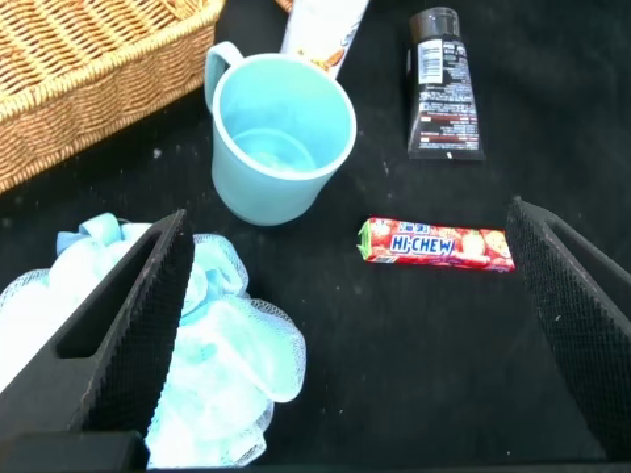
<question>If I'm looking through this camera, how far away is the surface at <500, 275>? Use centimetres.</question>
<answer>About 34.0 centimetres</answer>
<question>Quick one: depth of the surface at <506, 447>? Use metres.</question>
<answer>About 0.294 metres</answer>
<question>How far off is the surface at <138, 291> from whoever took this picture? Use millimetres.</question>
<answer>About 86 millimetres</answer>
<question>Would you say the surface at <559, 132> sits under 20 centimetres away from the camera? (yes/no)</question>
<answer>No</answer>
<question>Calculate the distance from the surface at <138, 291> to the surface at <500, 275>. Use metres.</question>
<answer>About 0.314 metres</answer>
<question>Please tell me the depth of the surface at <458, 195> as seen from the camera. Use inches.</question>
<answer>About 14.1 inches</answer>
